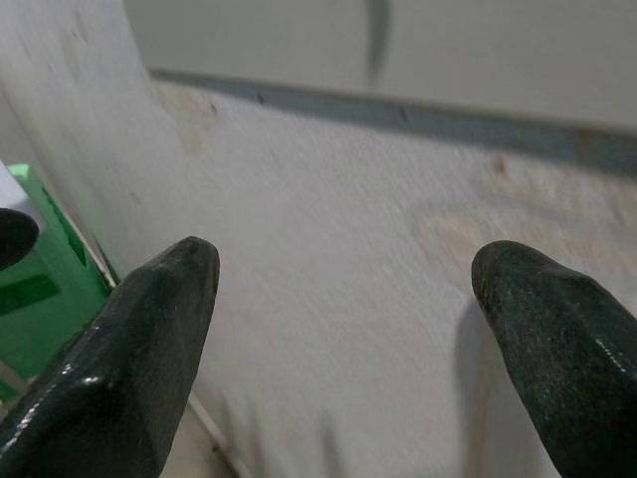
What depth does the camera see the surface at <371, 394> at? about 0.223 m
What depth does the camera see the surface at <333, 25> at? about 0.126 m
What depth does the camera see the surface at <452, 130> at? about 0.112 m
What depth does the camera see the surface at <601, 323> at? about 0.063 m
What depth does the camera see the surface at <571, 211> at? about 0.097 m
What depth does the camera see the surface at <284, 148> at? about 0.185 m
